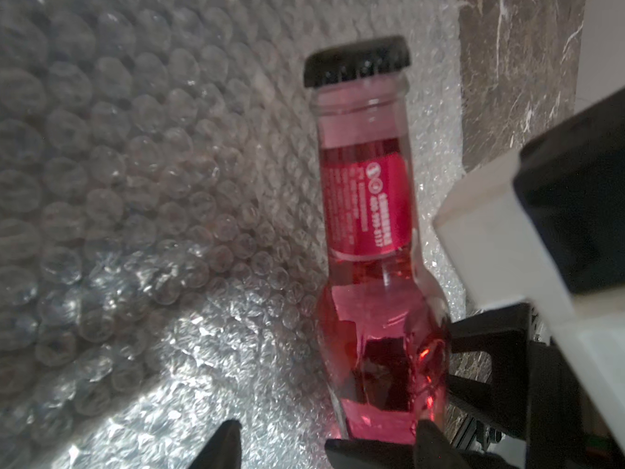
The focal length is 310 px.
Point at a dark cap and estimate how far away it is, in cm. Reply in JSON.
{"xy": [391, 56], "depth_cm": 7.7}
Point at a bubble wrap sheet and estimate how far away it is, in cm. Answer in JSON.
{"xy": [105, 263], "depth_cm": 9.2}
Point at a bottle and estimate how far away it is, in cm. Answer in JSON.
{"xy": [378, 329], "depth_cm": 10.1}
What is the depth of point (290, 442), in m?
0.159
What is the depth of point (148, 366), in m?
0.105
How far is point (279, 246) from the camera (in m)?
0.133
